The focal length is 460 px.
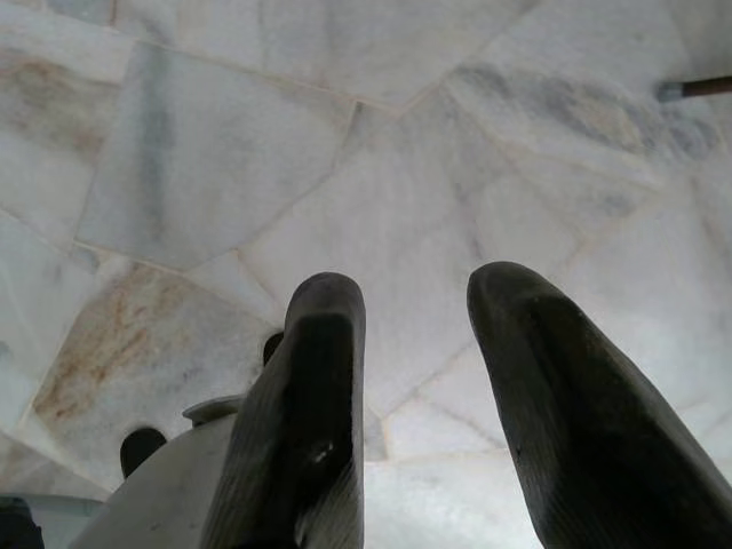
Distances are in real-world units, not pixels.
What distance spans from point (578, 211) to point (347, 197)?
33.2 centimetres

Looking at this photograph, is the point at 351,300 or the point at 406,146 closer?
the point at 351,300

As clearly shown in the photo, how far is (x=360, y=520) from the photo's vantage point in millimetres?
65

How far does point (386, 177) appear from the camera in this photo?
0.661 meters

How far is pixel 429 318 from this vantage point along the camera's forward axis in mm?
653

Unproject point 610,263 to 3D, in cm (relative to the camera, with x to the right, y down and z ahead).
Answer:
(34.9, -0.8, 65.8)

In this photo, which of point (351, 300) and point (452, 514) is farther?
point (452, 514)

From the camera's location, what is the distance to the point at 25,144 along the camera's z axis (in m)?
0.674

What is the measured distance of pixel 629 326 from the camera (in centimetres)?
65.5

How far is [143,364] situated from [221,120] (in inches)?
14.41

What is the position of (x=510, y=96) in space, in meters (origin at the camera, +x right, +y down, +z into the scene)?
(0.209, -0.251, 0.667)

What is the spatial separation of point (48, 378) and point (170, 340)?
0.184m

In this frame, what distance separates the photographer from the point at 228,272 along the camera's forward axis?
2.152 ft

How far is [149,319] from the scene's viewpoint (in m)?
0.655

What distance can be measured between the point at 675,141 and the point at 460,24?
1.165 feet

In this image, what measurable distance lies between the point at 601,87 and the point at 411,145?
0.954ft

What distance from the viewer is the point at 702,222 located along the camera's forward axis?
2.167 ft

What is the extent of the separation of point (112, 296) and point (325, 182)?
346 millimetres

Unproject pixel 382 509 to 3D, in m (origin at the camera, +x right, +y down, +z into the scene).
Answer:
(0.023, 0.337, 0.646)

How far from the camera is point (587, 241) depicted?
0.658m

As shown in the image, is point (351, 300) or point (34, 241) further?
point (34, 241)
